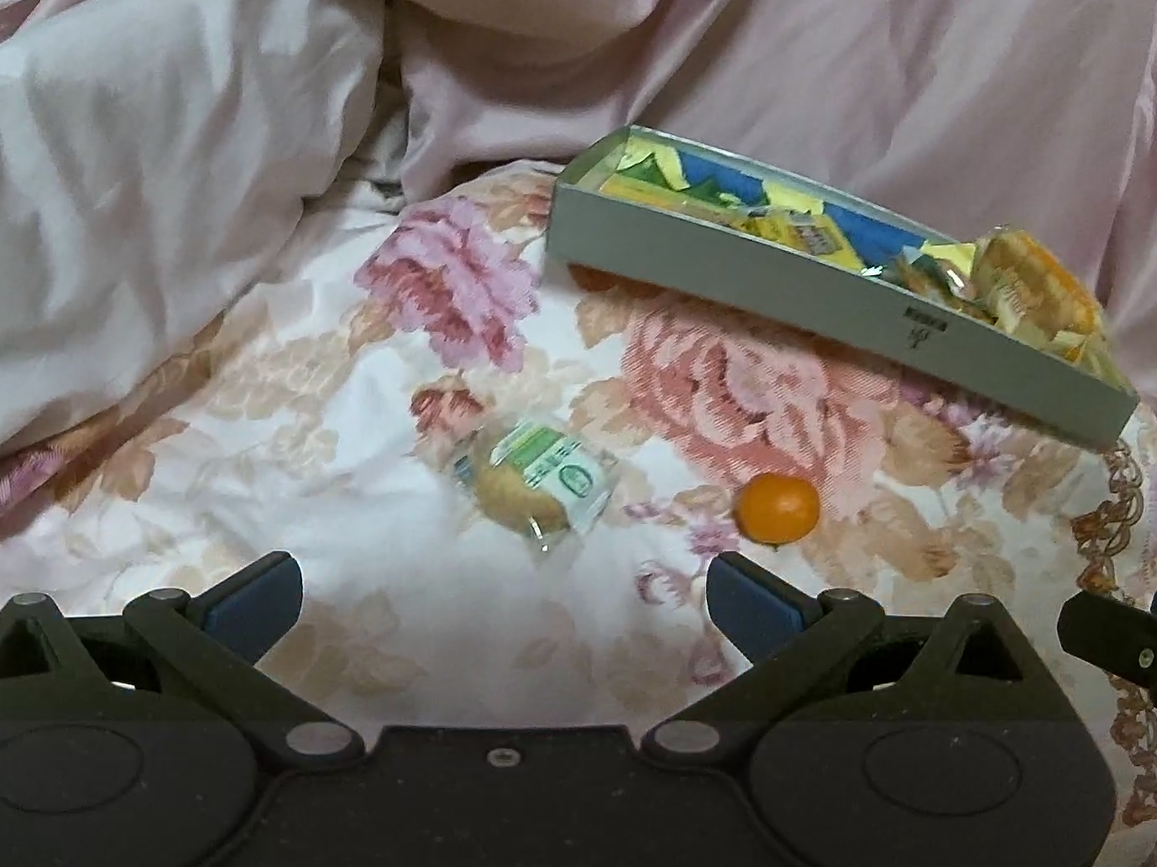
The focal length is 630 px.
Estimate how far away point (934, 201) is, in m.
0.479
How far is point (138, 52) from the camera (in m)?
0.201
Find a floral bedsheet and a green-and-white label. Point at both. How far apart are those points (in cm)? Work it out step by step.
Floral bedsheet: at (303, 428), depth ~ 27.6 cm
Green-and-white label: at (550, 458), depth ~ 25.2 cm
Gap across the image ~ 11.0 cm
Depth gap = 27.6 - 25.2 = 2.4 cm
Total distance = sqrt(gap across the image**2 + depth gap**2) = sqrt(11.0**2 + 2.4**2) = 11.3 cm
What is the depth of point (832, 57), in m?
0.460
